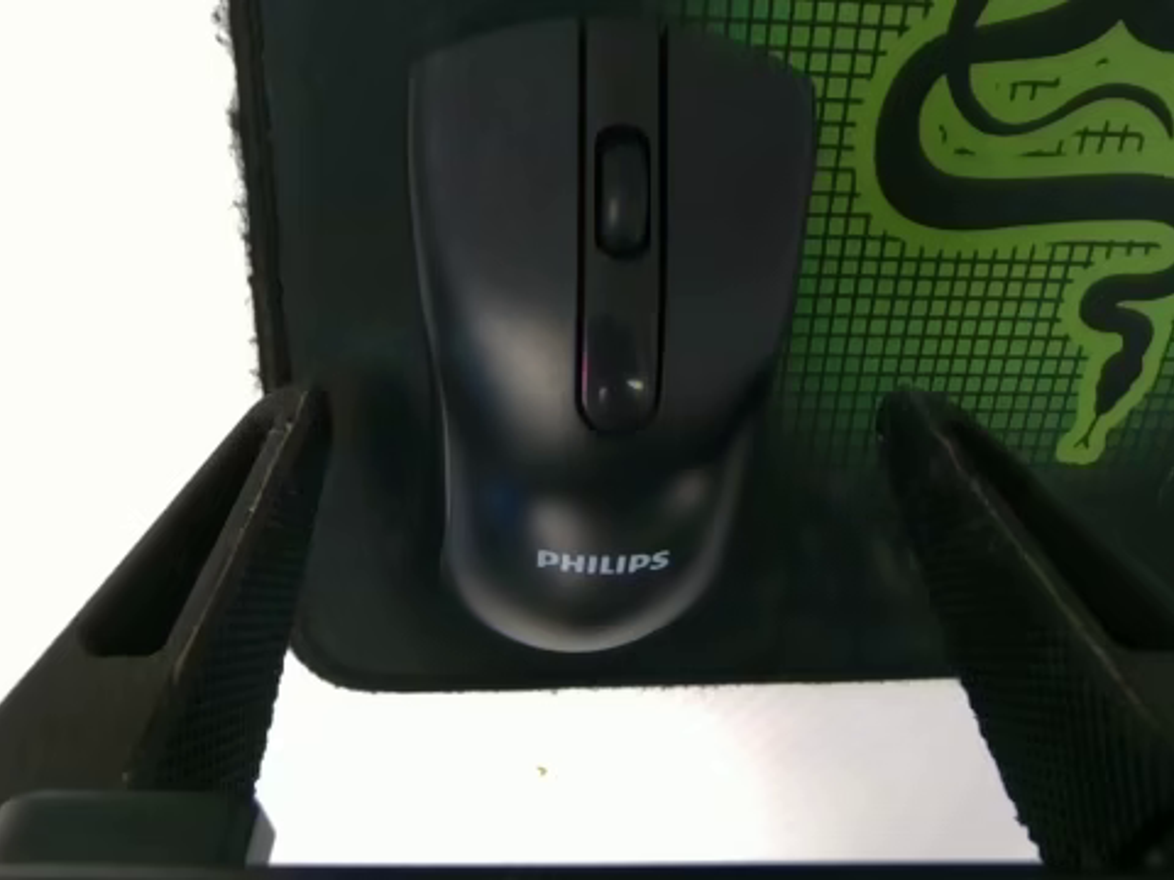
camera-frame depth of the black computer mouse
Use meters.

0.101 m

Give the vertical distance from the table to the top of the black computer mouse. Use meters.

0.040 m

